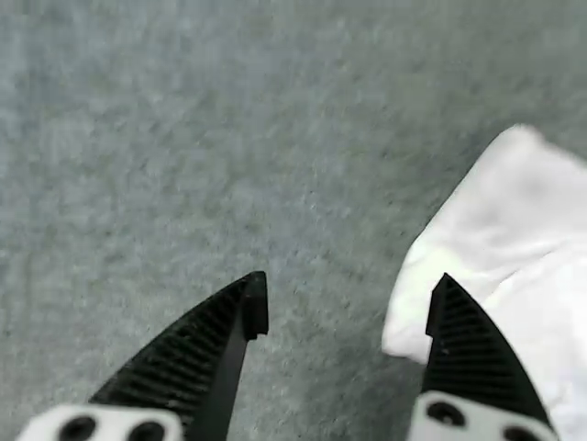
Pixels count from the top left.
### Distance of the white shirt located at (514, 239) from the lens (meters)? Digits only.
0.235

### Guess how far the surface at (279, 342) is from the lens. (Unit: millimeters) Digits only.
239

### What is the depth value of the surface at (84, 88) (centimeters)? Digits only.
21.1

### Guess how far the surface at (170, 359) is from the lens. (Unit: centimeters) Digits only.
9.1

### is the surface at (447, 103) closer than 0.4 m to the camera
Yes.

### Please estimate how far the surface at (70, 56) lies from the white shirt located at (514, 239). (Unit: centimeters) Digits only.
25.5

